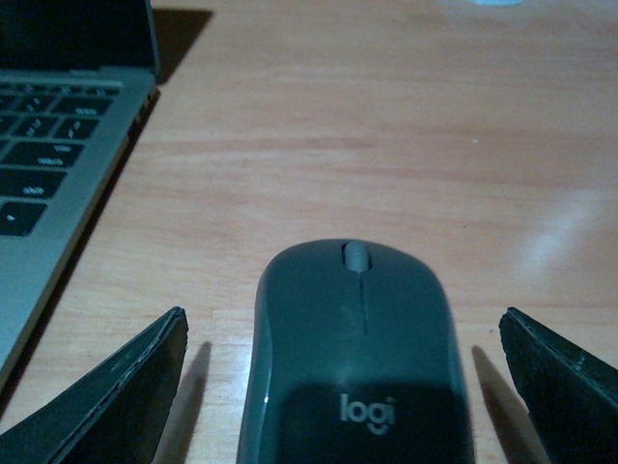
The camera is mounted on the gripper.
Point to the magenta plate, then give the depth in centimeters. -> Can't see any magenta plate
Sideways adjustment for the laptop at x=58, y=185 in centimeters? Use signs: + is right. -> -10.5
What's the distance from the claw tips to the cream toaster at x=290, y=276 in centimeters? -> Can't see any cream toaster
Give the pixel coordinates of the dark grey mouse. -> x=356, y=359
